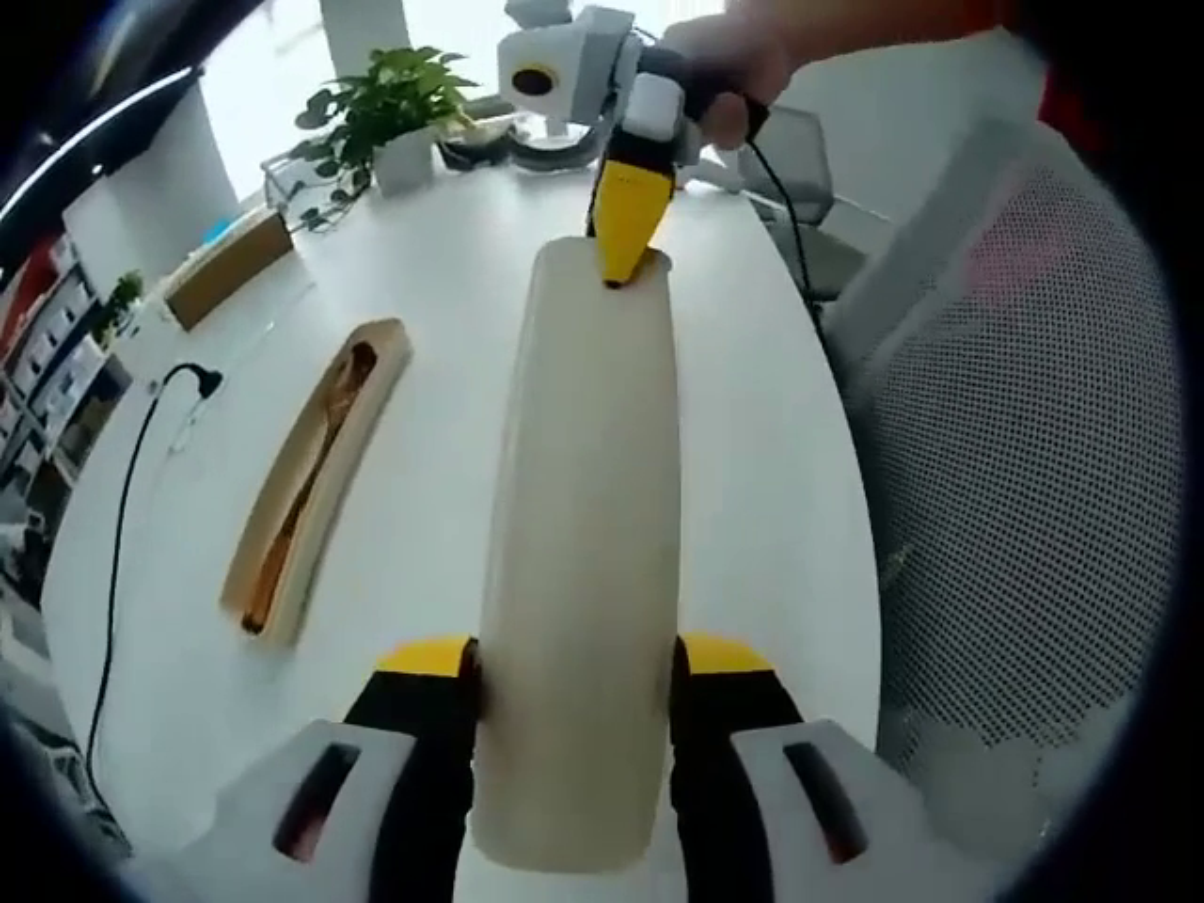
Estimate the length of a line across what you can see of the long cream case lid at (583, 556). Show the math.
True span ~ 5.3 cm
Endpoints: (487, 550), (677, 562)
Apparent span = sqrt((677 - 487)**2 + (562 - 550)**2) = 190 px
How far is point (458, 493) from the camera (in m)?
0.200
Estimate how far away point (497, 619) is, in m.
0.098
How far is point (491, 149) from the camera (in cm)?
66.1
